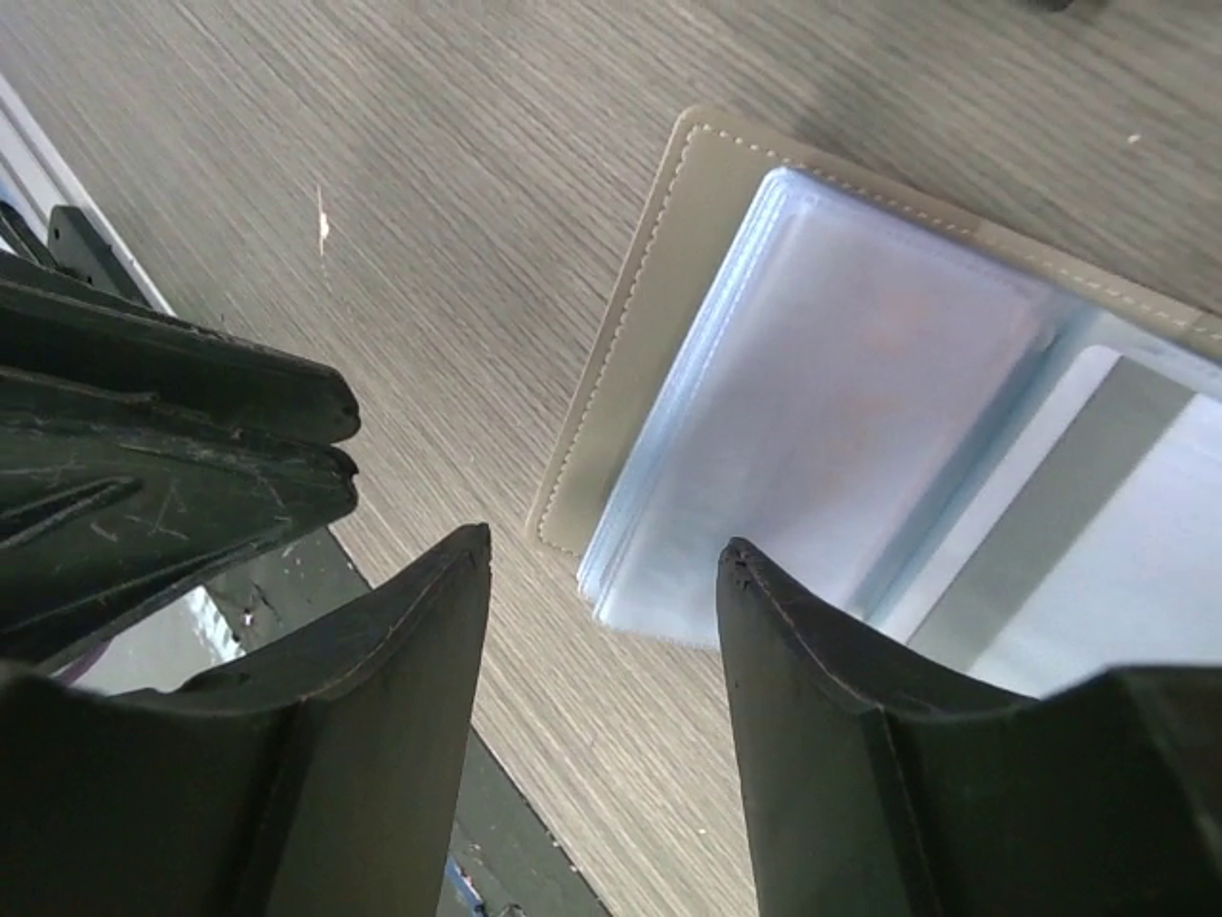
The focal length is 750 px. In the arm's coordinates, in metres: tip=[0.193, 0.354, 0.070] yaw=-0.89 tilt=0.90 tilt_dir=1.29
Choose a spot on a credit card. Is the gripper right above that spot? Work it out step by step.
Credit card: at (1146, 554)
Going straight down, the gripper lands at: (618, 540)
Gap right in the picture ≈ 0.090 m
Gap up in the picture ≈ 0.004 m
Picture right, in the arm's axes = (cos(yaw), sin(yaw)) = (cos(-0.89), sin(-0.89)) = (0.629, -0.777)
Picture up, in the arm's axes = (-sin(yaw), cos(yaw)) = (0.777, 0.629)
Move = gap right · picture right + gap up · picture up = 0.090 · (0.629, -0.777) + 0.004 · (0.777, 0.629) = (0.060, -0.067) m
Goal = tip + move = (0.193, 0.354) + (0.060, -0.067) = (0.253, 0.287) m
Distance to move = √(0.060² + (-0.067)²) = 0.090 m
Lined up (within 0.02 m)? 0.090 ≥ 0.02, so no
